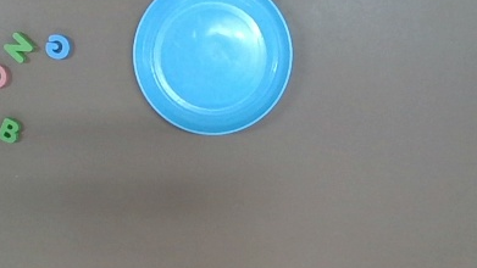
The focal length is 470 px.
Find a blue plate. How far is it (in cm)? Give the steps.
Position in the image: (212, 52)
Edge pixels: (132, 55), (293, 55)
Size in pixels = 293 - 132 = 161 px
True size ≈ 20.2 cm
Distance = focal length · true size / size in pixels = 470 · 20.2 / 161 = 59.0 cm
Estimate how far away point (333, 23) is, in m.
0.60
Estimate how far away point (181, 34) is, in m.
0.60
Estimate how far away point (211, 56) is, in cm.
60.6
